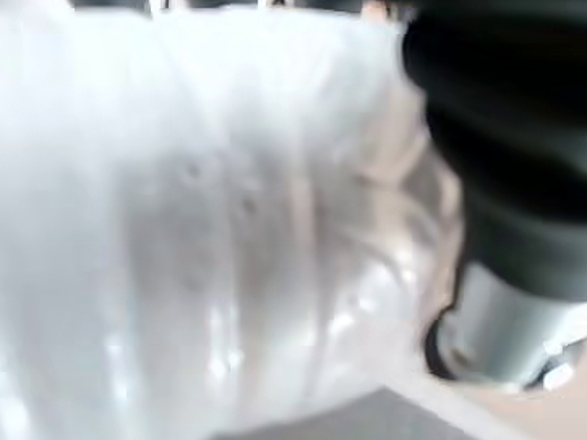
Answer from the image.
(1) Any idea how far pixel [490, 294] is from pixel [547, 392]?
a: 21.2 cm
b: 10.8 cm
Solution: a
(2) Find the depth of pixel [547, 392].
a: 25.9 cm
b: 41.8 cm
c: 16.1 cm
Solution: a
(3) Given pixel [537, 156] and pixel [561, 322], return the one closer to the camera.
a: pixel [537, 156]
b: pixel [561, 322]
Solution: a
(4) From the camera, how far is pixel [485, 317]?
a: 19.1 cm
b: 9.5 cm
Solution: b
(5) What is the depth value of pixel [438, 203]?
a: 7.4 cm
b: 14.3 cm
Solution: b
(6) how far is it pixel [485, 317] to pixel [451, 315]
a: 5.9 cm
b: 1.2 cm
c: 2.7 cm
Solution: b
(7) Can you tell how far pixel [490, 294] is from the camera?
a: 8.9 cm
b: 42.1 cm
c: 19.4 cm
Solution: a
